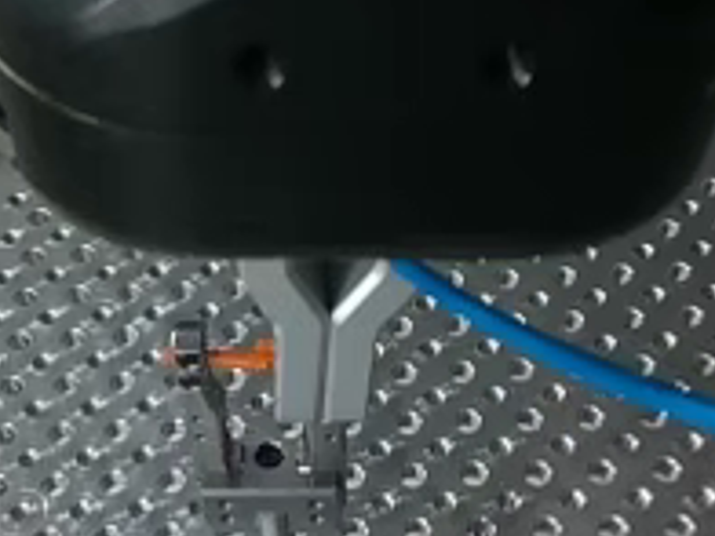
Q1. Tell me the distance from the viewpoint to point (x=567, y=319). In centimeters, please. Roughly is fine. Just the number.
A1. 40

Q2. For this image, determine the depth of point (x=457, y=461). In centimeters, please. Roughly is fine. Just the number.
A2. 37

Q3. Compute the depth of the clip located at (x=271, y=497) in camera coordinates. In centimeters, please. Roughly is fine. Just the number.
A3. 22

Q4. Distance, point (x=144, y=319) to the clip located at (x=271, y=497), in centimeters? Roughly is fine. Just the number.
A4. 19

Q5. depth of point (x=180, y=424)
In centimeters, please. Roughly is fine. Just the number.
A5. 38

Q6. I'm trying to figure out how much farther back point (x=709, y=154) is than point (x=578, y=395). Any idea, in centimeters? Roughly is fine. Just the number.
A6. 7

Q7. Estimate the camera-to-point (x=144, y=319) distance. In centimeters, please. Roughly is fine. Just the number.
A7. 40

